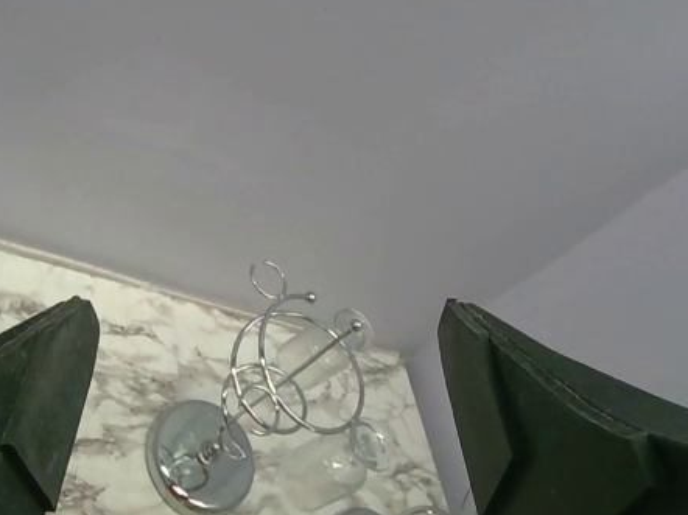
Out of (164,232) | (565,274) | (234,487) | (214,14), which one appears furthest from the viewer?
(565,274)

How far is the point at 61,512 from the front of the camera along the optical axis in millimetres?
611

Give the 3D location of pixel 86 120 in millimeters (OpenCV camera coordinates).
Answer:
(-282, -150, 643)

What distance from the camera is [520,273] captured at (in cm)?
107.5

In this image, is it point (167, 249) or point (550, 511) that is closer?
point (550, 511)

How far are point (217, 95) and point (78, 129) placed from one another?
0.522 feet

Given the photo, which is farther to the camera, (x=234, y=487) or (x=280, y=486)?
(x=280, y=486)

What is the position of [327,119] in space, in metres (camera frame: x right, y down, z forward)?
(-0.020, -0.164, 0.718)

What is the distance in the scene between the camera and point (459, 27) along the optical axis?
0.66 meters

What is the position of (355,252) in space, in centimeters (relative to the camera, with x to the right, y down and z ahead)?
(1.6, -0.8, 93.4)

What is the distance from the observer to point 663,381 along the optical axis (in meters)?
0.88

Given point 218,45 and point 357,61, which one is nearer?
point 218,45

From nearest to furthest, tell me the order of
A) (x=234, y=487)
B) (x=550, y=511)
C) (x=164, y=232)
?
1. (x=550, y=511)
2. (x=234, y=487)
3. (x=164, y=232)

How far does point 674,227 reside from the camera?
92.3cm

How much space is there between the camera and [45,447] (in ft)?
0.39

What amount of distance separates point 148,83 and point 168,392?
396 millimetres

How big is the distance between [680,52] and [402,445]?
0.70 m

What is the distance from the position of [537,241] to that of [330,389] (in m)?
0.41

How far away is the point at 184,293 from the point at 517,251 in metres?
0.54

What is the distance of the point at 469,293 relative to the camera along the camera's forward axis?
109.4cm

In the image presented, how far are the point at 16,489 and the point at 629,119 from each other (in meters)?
0.88

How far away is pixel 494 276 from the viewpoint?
106.7cm

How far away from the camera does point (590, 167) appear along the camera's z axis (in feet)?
2.93
